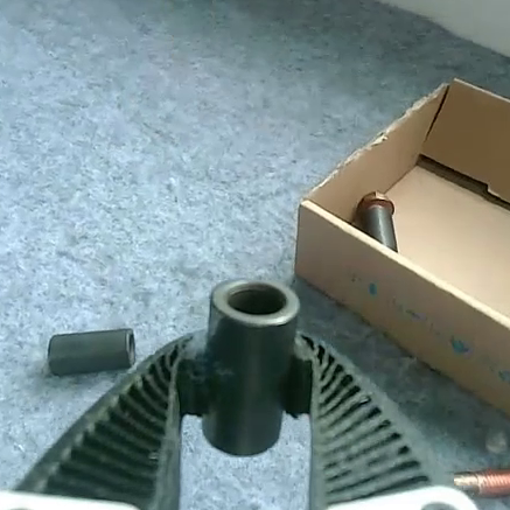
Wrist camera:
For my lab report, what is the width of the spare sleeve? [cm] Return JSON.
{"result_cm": 1.8}
